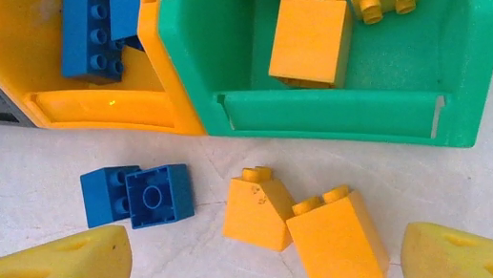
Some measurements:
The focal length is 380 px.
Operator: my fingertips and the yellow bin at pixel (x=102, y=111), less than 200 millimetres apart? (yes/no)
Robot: Yes.
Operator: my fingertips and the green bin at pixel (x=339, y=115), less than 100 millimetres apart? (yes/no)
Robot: Yes.
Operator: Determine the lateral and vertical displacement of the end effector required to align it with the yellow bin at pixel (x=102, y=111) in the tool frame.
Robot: 88 millimetres left and 23 millimetres down.
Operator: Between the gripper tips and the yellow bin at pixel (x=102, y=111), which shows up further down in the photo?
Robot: The gripper tips.
